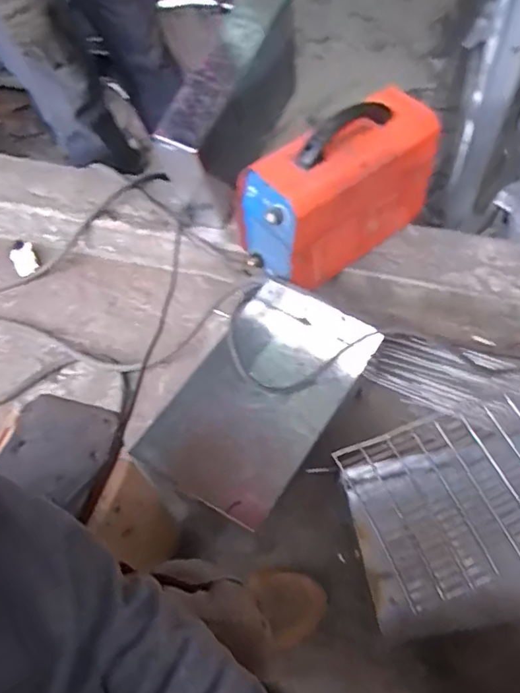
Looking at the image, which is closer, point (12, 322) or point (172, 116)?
point (172, 116)

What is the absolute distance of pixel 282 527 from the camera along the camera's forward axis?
79.4 cm

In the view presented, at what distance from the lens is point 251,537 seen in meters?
0.781

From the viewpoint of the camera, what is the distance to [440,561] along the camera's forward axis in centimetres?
59.7

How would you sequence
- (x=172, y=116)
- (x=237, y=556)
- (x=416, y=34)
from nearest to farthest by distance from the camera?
(x=237, y=556)
(x=172, y=116)
(x=416, y=34)

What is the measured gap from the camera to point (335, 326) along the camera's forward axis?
0.863 m

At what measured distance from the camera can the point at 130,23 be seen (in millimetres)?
1216

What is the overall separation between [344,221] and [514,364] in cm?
40.7

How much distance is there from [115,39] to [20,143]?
811 mm

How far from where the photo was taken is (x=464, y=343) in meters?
0.935

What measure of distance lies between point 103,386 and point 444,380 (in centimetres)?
64.0

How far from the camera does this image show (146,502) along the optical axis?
1.963ft

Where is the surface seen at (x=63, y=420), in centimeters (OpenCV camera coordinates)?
(-22.9, 8.9, 60.6)

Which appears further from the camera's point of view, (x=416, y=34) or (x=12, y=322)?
(x=416, y=34)

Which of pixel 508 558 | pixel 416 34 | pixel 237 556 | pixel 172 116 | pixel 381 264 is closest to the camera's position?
pixel 508 558

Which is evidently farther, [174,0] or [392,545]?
[174,0]

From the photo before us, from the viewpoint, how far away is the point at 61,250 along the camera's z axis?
1131 mm

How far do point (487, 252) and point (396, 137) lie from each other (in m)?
0.281

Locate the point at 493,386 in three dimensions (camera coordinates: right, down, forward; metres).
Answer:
(0.420, 0.073, 0.891)

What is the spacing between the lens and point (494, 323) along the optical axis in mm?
942

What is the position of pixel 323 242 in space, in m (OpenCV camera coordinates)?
(0.106, -0.166, 0.849)

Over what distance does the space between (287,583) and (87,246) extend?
2.561 feet

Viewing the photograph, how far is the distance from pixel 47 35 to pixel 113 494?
73.5cm
